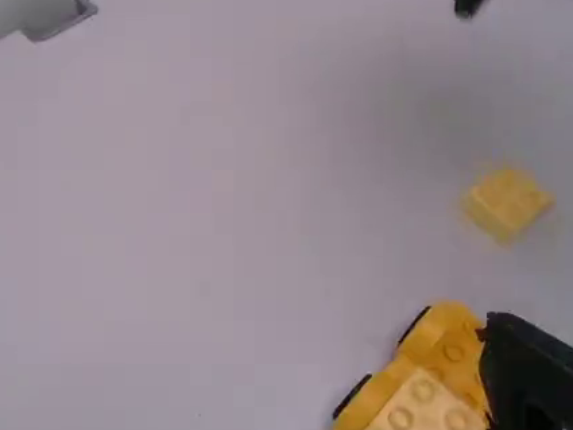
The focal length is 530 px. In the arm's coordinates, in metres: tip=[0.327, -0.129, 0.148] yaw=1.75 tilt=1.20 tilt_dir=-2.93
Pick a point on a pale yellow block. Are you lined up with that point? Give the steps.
Pale yellow block: pixel (414, 429)
Spot straight below the gripper: below the picture
Offset right in the picture: about 0.064 m
Offset up in the picture: about 0.022 m
Picture right, in the arm's axes = (cos(yaw), sin(yaw)) = (cos(1.75), sin(1.75)) = (-0.178, 0.984)
Picture up, in the arm's axes = (-sin(yaw), cos(yaw)) = (-0.984, -0.178)
Move = offset right * picture right + offset up * picture up = 0.064 * (-0.178, 0.984) + 0.022 * (-0.984, -0.178) = (-0.033, 0.059) m
New position = tip + move = (0.327, -0.129) + (-0.033, 0.059) = (0.294, -0.070) m
Distance to move = sqrt((-0.033)^2 + 0.059^2) = 0.068 m
Lined up (within 0.02 m)? 0.068 >= 0.02, so no
